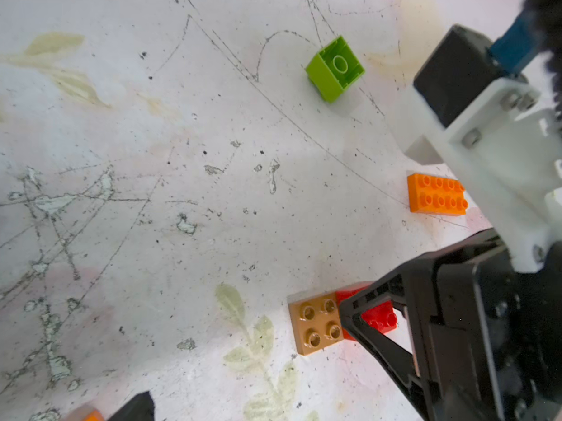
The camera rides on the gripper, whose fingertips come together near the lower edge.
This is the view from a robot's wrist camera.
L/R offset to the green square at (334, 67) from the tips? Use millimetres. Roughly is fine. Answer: Right by 25 mm.
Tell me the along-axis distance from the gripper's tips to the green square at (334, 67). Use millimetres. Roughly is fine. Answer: 194 mm.
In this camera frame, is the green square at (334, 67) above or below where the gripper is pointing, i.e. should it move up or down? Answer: Up.
